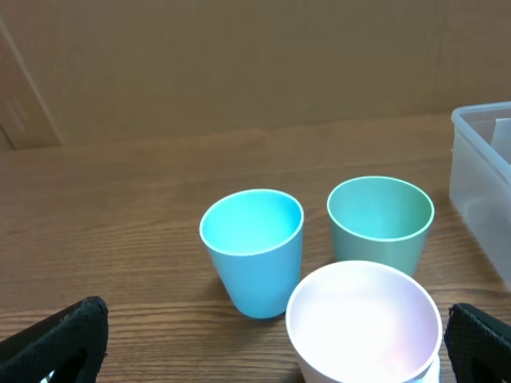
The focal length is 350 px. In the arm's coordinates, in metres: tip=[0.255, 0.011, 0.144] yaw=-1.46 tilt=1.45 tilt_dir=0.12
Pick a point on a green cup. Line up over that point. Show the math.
Green cup: pixel (381, 211)
Where the gripper would land: below the picture
Error right in the picture ≈ 0.077 m
Error up in the picture ≈ 0.176 m
Picture right, in the arm's axes = (cos(yaw), sin(yaw)) = (cos(-1.46), sin(-1.46)) = (0.111, -0.994)
Picture up, in the arm's axes = (-sin(yaw), cos(yaw)) = (0.994, 0.111)
Move = error right * picture right + error up * picture up = 0.077 * (0.111, -0.994) + 0.176 * (0.994, 0.111) = (0.183, -0.057) m
New position = tip + move = (0.255, 0.011) + (0.183, -0.057) = (0.438, -0.046) m
Length of the move = sqrt(0.183^2 + (-0.057)^2) = 0.192 m
Lined up already (within 0.02 m)? 0.192 >= 0.02, so no
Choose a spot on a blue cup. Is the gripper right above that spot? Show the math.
Blue cup: pixel (251, 222)
Where the gripper would land: below the picture
Error right in the picture ≈ -0.033 m
Error up in the picture ≈ 0.168 m
Picture right, in the arm's axes = (cos(yaw), sin(yaw)) = (cos(-1.46), sin(-1.46)) = (0.111, -0.994)
Picture up, in the arm's axes = (-sin(yaw), cos(yaw)) = (0.994, 0.111)
Move = error right * picture right + error up * picture up = -0.033 * (0.111, -0.994) + 0.168 * (0.994, 0.111) = (0.163, 0.051) m
New position = tip + move = (0.255, 0.011) + (0.163, 0.051) = (0.418, 0.062) m
Length of the move = sqrt(0.163^2 + 0.051^2) = 0.171 m
Lined up (within 0.02 m)? 0.171 >= 0.02, so no
